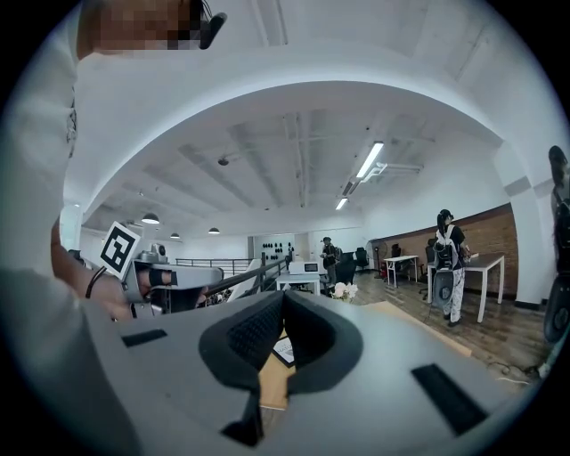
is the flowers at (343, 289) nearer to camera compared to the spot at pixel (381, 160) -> yes
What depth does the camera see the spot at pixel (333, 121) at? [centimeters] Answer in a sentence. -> Looking through the camera, the spot at pixel (333, 121) is about 195.1 centimeters away.
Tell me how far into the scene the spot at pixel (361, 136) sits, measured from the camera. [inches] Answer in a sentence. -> In this image, the depth of the spot at pixel (361, 136) is roughly 86.6 inches.
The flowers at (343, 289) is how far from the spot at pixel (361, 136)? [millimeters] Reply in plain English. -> Straight-line distance, the spot at pixel (361, 136) to the flowers at (343, 289): 2945 millimeters.
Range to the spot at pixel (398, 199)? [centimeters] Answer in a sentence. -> The estimated depth of the spot at pixel (398, 199) from the camera is 312.1 centimeters.
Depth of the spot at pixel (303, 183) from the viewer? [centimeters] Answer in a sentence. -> Along the camera's viewing axis, the spot at pixel (303, 183) is 413.9 centimeters out.
